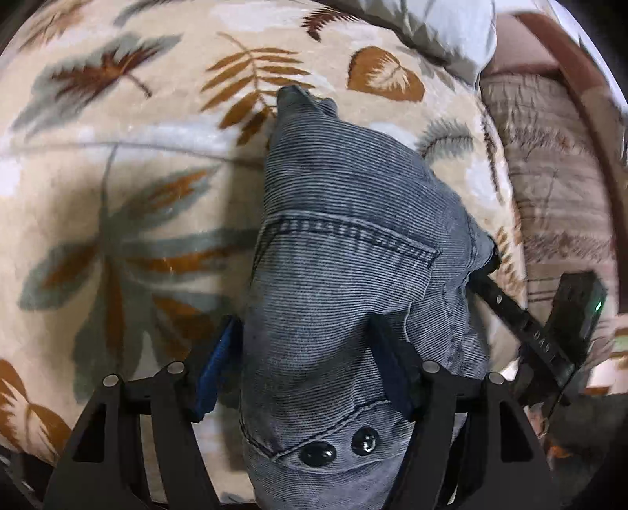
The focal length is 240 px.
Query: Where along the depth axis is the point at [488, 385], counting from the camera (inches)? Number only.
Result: 2.2
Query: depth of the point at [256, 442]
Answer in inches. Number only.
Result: 3.2
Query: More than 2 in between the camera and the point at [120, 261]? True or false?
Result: true
